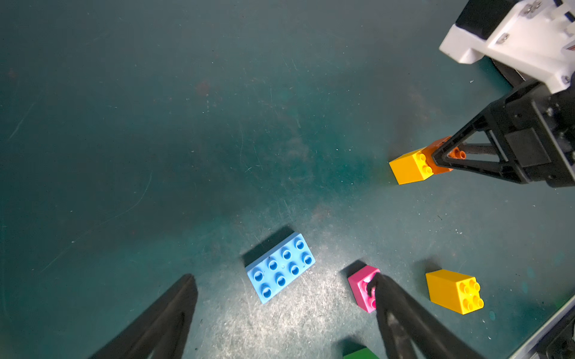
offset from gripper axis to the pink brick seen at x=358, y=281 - Right 78 mm, down 104 mm
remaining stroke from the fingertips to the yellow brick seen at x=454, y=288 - 85 mm
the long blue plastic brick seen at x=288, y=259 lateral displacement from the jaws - Right 3 mm
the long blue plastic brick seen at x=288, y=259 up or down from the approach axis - Down
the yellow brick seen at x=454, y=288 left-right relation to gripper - Right
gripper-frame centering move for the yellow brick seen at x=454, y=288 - Right 190 mm, down 121 mm
